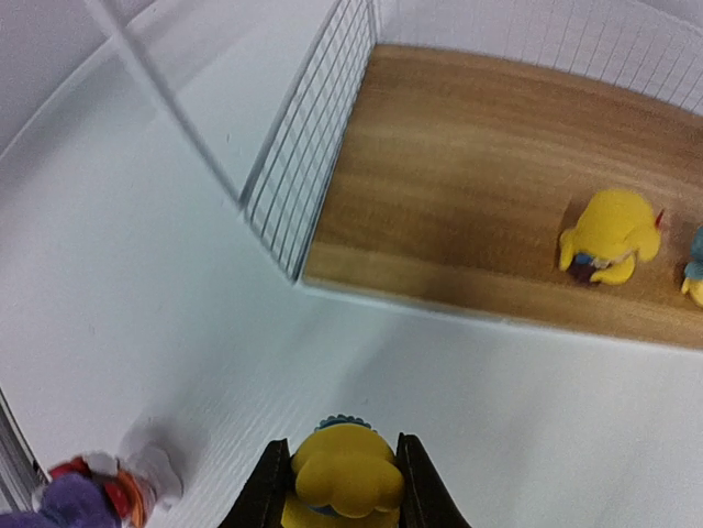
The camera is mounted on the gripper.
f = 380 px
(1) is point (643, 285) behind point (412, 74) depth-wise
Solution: No.
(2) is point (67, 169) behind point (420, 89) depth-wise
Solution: Yes.
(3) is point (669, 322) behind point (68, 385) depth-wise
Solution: No.
